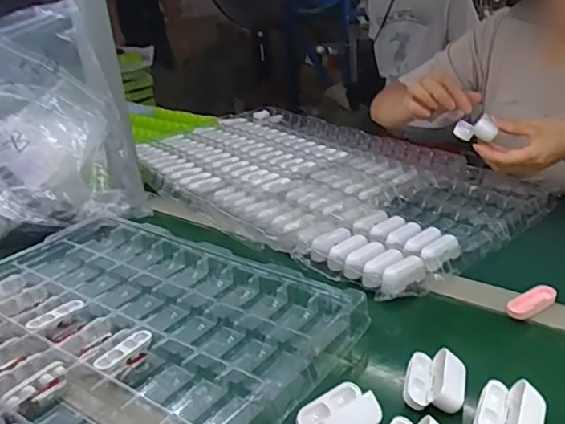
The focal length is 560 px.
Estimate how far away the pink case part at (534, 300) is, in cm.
62.0
